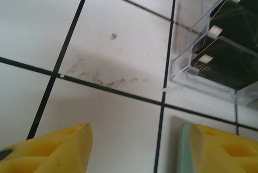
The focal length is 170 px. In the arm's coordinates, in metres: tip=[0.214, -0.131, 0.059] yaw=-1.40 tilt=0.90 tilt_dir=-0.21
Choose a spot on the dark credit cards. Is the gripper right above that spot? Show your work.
Dark credit cards: pixel (243, 51)
Going straight down, the gripper lands at: (112, 132)
Gap right in the picture ≈ 0.103 m
Gap up in the picture ≈ 0.069 m
Picture right, in the arm's axes = (cos(yaw), sin(yaw)) = (cos(-1.40), sin(-1.40)) = (0.170, -0.985)
Picture up, in the arm's axes = (-sin(yaw), cos(yaw)) = (0.985, 0.170)
Move = gap right × picture right + gap up × picture up = 0.103 × (0.170, -0.985) + 0.069 × (0.985, 0.170) = (0.085, -0.090) m
New position = tip + move = (0.214, -0.131) + (0.085, -0.090) = (0.299, -0.221) m
Distance to move = √(0.085² + (-0.090)²) = 0.124 m
Lined up (within 0.02 m)? 0.124 ≥ 0.02, so no
